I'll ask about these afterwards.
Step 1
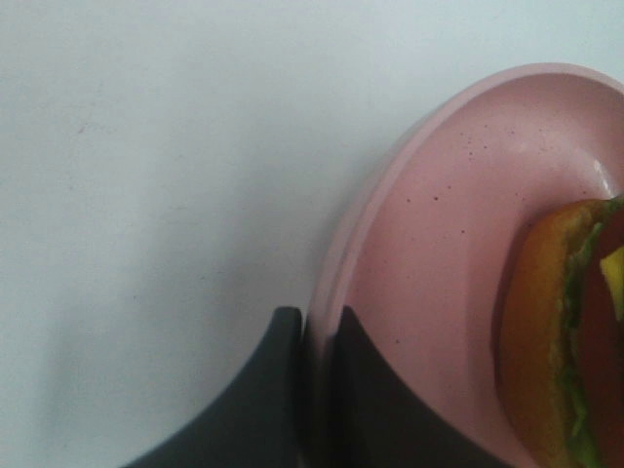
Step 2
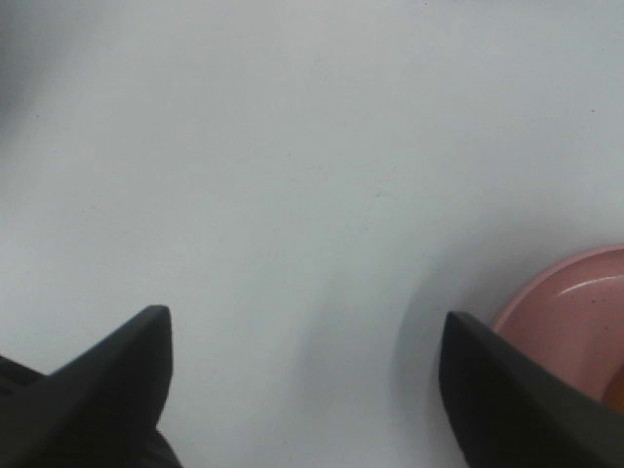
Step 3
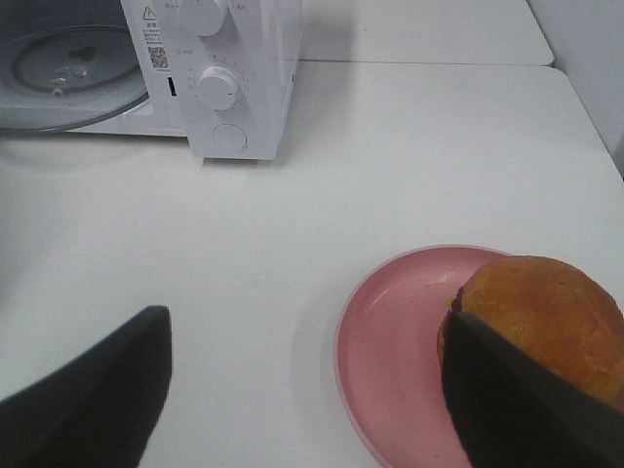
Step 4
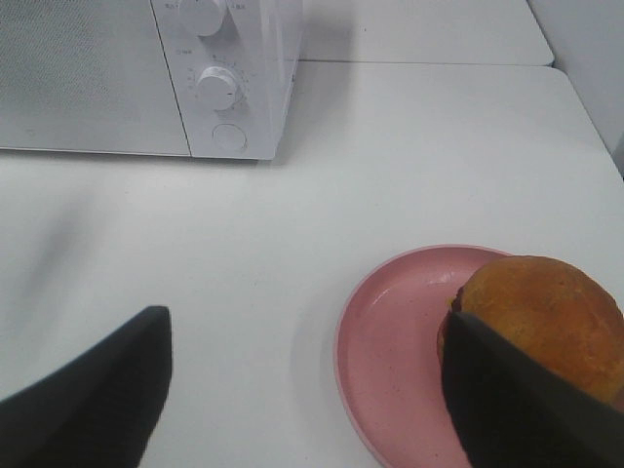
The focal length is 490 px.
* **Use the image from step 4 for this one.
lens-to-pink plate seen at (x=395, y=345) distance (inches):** 15
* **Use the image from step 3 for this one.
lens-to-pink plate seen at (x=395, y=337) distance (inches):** 15
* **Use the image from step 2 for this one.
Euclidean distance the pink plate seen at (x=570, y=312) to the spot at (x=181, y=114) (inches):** 10
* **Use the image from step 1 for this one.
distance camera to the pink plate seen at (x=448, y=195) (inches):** 6
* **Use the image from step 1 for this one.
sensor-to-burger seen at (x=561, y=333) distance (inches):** 6
